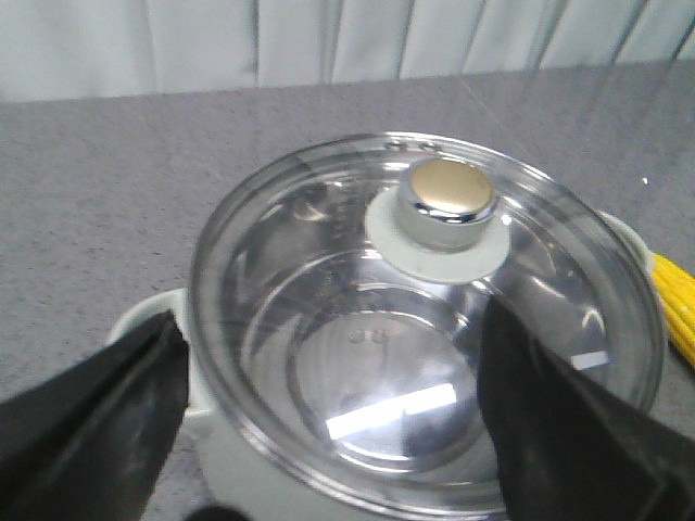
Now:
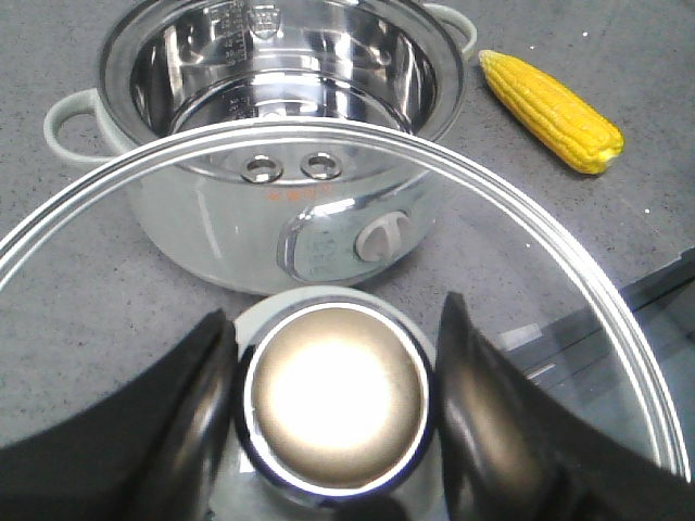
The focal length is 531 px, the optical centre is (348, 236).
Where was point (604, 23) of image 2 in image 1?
out of view
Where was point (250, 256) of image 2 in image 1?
out of view
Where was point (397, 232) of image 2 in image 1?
out of view
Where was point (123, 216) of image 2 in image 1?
hidden
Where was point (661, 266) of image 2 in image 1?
out of view
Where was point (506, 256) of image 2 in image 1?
out of view
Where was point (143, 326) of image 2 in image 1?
out of view
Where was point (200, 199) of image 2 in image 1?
[292, 491]
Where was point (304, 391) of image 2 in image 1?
out of view
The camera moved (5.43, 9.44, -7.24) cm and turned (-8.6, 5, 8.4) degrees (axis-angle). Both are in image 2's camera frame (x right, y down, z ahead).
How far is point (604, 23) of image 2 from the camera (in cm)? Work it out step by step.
Same point in image 1: out of view, so can't triangulate
Depth ~ 66.2 cm
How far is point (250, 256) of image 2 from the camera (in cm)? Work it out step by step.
Same point in image 1: out of view, so can't triangulate
Depth ~ 33.2 cm
